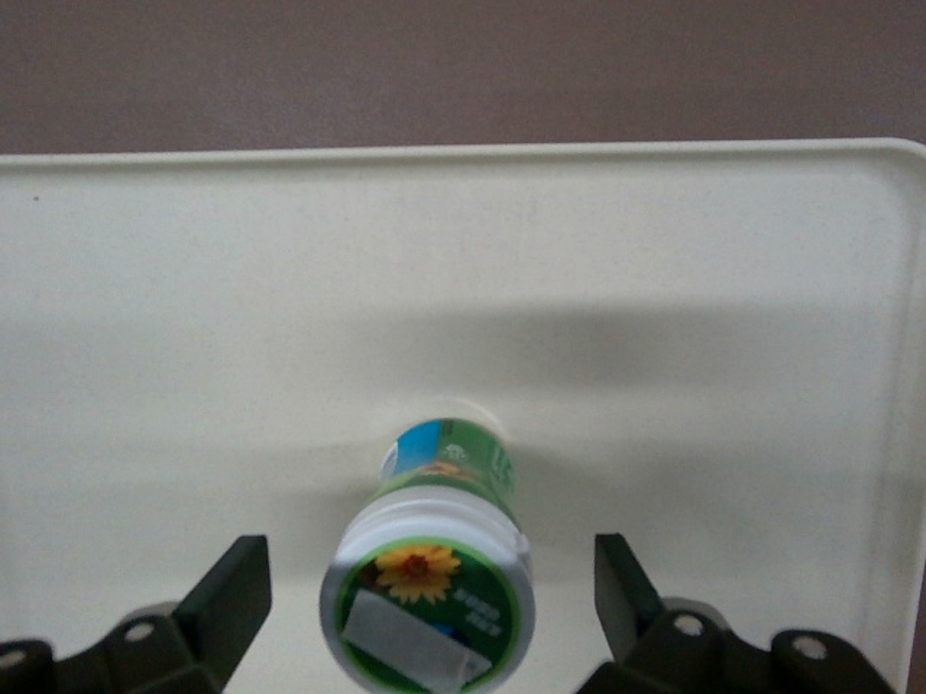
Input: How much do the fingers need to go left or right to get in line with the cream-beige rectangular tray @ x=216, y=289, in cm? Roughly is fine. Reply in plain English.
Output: Taken left-right from the claw, the cream-beige rectangular tray @ x=216, y=289 is located 9cm left.
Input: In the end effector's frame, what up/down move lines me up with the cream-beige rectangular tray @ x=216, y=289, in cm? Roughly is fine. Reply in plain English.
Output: In the tool frame, the vertical correction needed to align with the cream-beige rectangular tray @ x=216, y=289 is 7cm up.
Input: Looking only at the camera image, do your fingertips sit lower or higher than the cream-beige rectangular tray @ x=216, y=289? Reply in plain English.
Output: In the camera image, the fingertips appear lower than the cream-beige rectangular tray @ x=216, y=289.
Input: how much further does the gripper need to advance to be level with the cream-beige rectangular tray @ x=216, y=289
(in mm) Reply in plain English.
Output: Along where the gripper points, the separation between its tips and the cream-beige rectangular tray @ x=216, y=289 is 61mm.
